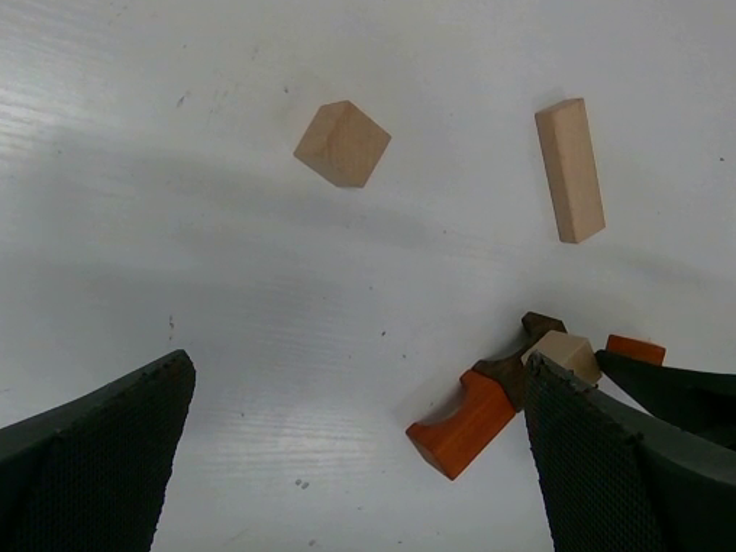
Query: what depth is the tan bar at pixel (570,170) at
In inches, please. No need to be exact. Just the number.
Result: 14
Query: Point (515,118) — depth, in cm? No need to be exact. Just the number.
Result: 35
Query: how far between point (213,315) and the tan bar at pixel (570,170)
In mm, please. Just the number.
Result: 236
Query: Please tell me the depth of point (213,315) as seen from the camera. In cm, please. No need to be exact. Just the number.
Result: 28
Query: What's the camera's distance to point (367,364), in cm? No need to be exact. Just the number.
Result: 33
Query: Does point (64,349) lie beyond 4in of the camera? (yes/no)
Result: yes
